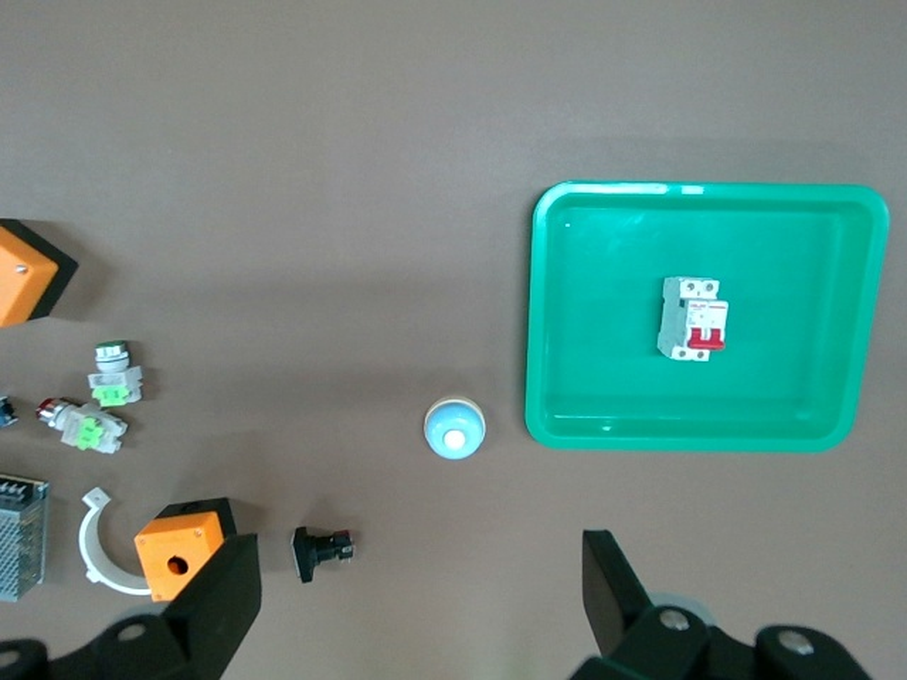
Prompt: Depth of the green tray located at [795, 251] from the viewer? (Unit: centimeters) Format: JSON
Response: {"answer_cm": 54.1}

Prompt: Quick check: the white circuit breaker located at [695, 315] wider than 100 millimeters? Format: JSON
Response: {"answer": false}

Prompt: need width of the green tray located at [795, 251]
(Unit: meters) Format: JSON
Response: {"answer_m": 0.334}

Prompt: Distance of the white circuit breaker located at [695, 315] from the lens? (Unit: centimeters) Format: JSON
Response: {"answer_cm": 49.1}

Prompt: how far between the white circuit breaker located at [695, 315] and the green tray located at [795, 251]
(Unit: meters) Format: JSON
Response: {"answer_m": 0.148}

